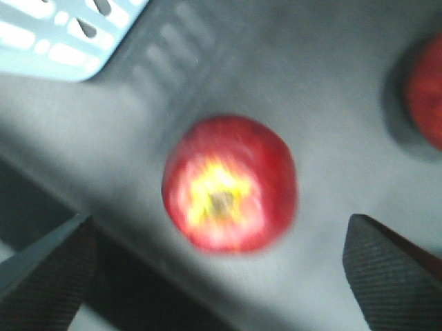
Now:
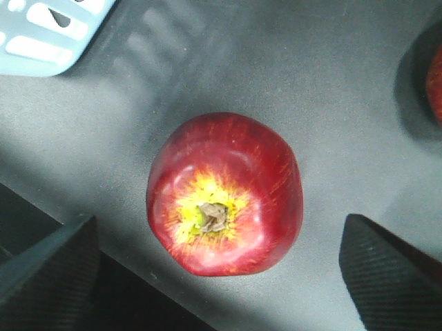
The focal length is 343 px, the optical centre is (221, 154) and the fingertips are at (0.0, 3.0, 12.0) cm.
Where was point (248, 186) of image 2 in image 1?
[252, 176]
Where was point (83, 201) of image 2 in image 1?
[101, 193]
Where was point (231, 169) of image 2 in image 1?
[237, 161]
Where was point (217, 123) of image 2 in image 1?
[225, 122]
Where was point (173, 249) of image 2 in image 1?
[186, 228]
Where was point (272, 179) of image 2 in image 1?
[272, 171]
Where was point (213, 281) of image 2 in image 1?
[218, 268]
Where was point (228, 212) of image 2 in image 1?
[234, 197]
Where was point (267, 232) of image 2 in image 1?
[267, 216]
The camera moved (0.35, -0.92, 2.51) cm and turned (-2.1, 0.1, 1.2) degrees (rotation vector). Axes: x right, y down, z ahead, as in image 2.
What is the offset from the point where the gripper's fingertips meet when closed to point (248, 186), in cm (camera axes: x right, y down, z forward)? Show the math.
Same point in image 1: (252, 176)
Lens distortion: small
Corrected for the turn = (252, 176) rotated by (2.1, -0.1, -1.2) degrees = (252, 163)
Disparity in y = 163 − 186 = -23 px
Pixels from centre = 163 − 154 = 9 px
Depth = (focal length × move down − pixels from centre × move ahead) / disparity = (343 × (-0.92) − 9 × 2.51) / (-23) = (-315.56 − 22.59) / (-23) = -338.15 / (-23) = 14.7 cm
Right of the camera = (x − centre x) × depth / focal length = (248 − 221) × 14.7 / 343 = 1.2 cm
Down from the camera = (y − centre y) × depth / focal length = (186 − 154) × 14.7 / 343 = 1.4 cm
Offset = (right, down, depth) − fingertips = (1.2, 1.4, 14.7) − (0.0, 3.0, 12.0) = (1.2, -1.6, 2.7) cm
Between the fingers? no
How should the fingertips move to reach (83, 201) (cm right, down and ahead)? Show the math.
Same point in image 1: (101, 193)
Lens distortion: small
Corrected for the turn = (101, 193) rotated by (2.1, -0.1, -1.2) degrees = (101, 183)
Disparity in x = 101 − 83 = 18 px
Pixels from centre = 101 − 221 = -120 px
Depth = (focal length × move right − pixels from centre × move ahead) / disparity = (343 × 0.35 − (-120) × 2.51) / 18 = (120.05 − (-301.2)) / 18 = 421.25 / 18 = 23.4 cm
Right of the camera = (x − centre x) × depth / focal length = (83 − 221) × 23.4 / 343 = -9.4 cm
Down from the camera = (y − centre y) × depth / focal length = (201 − 154) × 23.4 / 343 = 3.2 cm
Offset = (right, down, depth) − fingertips = (-9.4, 3.2, 23.4) − (0.0, 3.0, 12.0) = (-9.4, 0.2, 11.4) cm
Between the fingers? no
